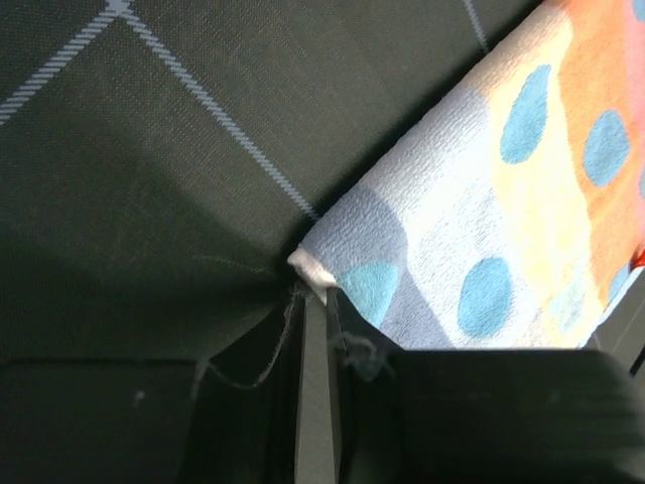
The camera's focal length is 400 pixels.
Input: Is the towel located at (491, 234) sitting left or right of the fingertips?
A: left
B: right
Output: B
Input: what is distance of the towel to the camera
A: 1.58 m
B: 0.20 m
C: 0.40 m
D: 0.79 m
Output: B
